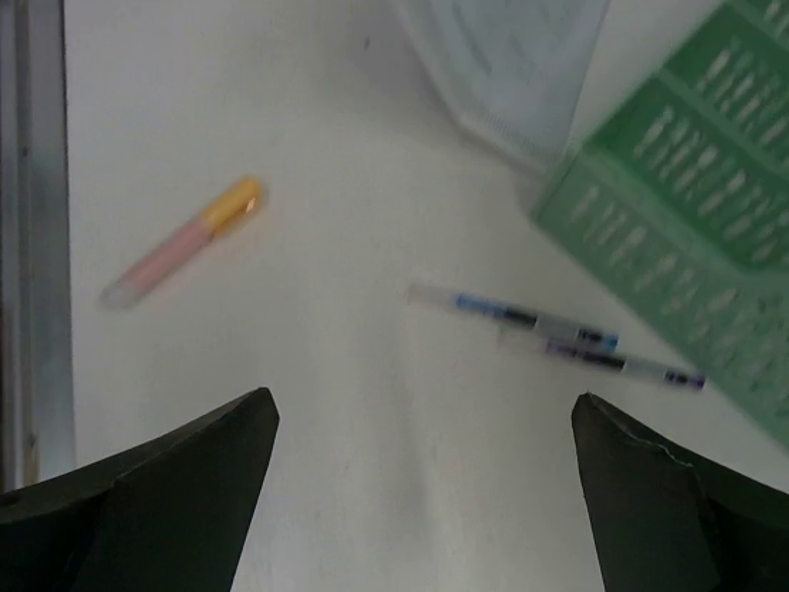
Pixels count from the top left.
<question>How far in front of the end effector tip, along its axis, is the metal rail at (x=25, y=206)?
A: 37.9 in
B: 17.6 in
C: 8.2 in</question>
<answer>C</answer>
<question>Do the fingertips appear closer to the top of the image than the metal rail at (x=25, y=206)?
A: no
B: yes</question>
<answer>A</answer>
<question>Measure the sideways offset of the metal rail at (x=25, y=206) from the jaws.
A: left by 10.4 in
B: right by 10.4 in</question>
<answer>A</answer>
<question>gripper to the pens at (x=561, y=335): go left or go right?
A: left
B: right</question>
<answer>B</answer>
